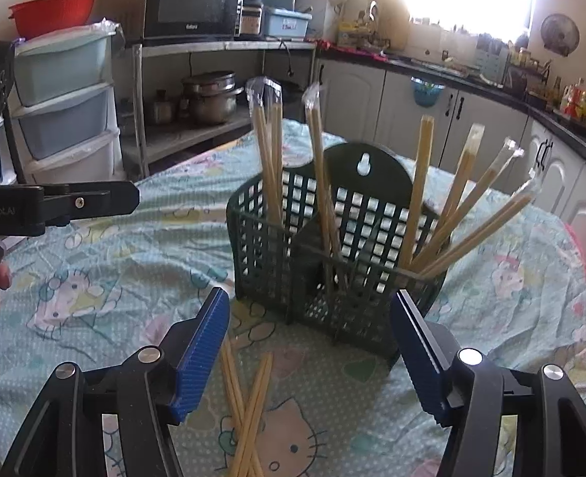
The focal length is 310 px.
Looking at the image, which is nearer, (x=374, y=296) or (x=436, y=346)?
(x=436, y=346)

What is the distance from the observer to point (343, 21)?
1.79 meters

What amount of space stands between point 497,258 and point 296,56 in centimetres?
166.9

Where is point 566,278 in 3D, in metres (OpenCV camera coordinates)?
(0.425, 0.072, 0.336)

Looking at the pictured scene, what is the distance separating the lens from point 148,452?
48 millimetres

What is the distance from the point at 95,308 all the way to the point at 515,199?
14.73 inches

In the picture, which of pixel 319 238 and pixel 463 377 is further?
pixel 319 238

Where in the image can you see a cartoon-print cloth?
(112,260)

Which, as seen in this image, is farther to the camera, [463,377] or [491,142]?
[491,142]

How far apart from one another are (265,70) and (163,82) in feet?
2.58

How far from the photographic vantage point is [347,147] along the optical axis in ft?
0.82

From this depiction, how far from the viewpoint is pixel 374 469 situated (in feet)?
0.57

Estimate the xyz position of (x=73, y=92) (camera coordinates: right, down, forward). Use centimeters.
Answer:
(-61.0, -38.3, 61.0)

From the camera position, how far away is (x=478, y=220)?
45.1cm

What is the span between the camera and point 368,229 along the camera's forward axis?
280mm

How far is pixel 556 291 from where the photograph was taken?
1.036ft

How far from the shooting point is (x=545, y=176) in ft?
2.80

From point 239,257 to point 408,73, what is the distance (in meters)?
1.55
